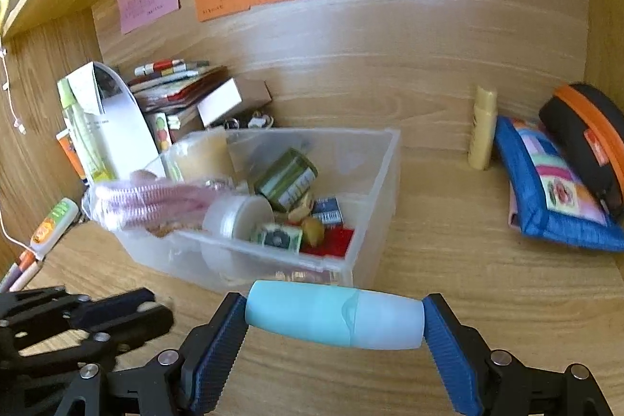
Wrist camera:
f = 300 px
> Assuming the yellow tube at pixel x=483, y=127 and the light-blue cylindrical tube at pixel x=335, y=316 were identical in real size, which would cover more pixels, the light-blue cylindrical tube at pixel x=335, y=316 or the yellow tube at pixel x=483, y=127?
The light-blue cylindrical tube.
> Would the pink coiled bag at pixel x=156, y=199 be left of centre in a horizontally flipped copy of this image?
No.
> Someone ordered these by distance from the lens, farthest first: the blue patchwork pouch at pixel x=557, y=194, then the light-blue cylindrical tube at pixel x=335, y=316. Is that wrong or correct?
Correct.
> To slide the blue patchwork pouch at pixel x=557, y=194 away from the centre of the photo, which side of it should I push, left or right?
Left.
